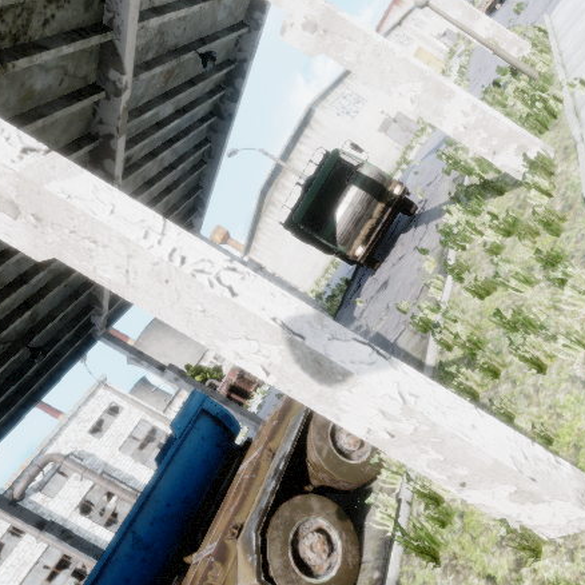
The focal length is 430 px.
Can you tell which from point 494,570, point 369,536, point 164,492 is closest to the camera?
point 494,570

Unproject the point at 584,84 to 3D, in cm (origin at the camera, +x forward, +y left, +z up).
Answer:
(716, -489, 346)

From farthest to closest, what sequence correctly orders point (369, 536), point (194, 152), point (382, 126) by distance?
point (382, 126)
point (194, 152)
point (369, 536)

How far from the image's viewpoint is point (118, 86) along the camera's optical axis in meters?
9.08

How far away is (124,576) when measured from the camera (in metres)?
8.27

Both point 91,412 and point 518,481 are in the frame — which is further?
point 91,412

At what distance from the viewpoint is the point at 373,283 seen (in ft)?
50.3

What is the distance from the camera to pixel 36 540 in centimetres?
2558

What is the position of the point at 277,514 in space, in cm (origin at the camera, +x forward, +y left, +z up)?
(517, 18, -275)

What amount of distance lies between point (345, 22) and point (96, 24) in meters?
4.73

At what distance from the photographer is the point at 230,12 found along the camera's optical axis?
42.8 feet

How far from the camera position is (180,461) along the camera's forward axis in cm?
989

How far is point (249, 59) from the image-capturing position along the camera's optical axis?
14807 mm

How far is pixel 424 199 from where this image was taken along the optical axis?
15.0 meters

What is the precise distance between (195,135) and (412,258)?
9636 millimetres

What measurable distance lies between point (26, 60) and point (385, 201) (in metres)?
10.1

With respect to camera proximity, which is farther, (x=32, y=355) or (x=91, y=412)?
(x=91, y=412)

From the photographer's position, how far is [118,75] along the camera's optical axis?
29.3 ft

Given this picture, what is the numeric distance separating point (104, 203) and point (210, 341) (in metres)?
1.10

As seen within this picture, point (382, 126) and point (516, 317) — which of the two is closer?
point (516, 317)

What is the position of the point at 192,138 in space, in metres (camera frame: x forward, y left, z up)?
(16.32, 3.70, 5.74)

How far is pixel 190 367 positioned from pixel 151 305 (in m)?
62.0

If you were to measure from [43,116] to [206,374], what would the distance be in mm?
57420
